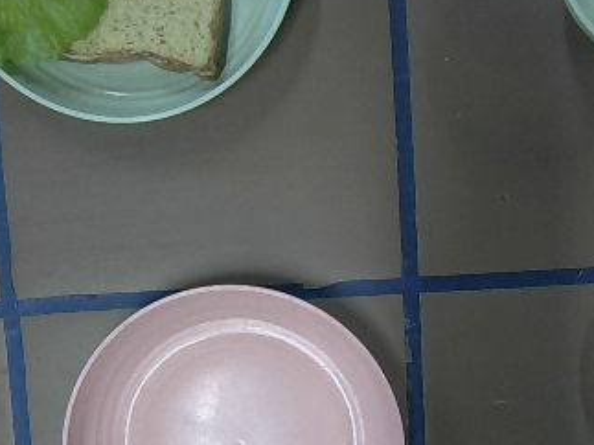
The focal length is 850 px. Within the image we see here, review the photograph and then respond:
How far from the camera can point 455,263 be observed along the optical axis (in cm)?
50.4

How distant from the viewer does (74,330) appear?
1.706 ft

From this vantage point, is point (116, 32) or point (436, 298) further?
point (436, 298)

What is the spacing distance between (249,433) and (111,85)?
219 millimetres

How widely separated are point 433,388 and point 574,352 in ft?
0.290

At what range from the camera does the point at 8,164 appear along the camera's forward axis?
1.704 ft

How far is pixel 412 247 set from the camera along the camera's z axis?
0.506 metres

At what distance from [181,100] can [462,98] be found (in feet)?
0.531

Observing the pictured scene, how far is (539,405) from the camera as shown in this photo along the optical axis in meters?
0.502

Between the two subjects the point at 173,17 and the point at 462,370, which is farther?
the point at 462,370

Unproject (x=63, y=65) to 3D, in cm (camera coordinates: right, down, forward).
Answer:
(-13.0, -8.7, 49.4)

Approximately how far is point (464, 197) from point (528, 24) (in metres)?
0.106

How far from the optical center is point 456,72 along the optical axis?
50.1 cm

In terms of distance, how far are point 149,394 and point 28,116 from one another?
17.9cm

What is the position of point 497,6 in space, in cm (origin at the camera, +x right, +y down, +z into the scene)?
(11.6, -12.5, 49.9)

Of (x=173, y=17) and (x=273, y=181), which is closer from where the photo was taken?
(x=173, y=17)

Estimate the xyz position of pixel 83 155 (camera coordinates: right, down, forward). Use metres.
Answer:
(-0.125, -0.039, 0.516)

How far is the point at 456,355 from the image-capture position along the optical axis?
0.505 metres

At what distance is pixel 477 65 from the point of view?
0.500 metres

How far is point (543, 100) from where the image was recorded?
1.635ft

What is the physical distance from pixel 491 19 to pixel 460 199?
0.105 metres
